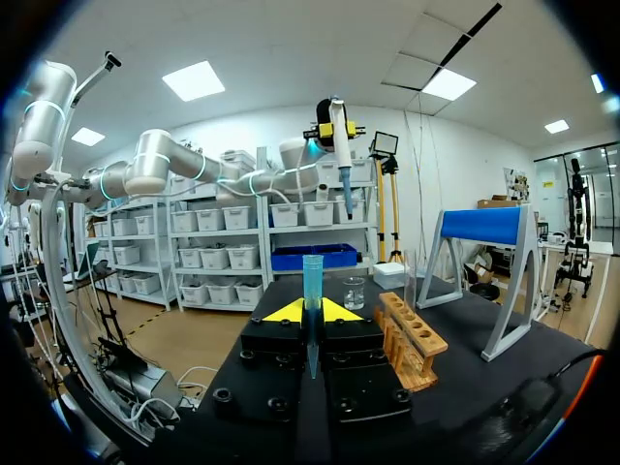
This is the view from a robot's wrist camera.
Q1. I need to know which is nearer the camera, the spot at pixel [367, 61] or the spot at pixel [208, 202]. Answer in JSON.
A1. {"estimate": "spot at pixel [367, 61]"}

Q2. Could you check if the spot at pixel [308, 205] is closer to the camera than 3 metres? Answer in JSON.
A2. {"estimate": true}

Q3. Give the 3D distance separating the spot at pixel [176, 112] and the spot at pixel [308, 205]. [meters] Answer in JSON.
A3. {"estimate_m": 2.35}

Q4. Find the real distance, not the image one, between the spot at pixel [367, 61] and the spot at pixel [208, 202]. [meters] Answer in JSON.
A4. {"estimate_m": 2.56}

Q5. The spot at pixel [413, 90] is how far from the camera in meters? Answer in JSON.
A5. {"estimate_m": 2.00}

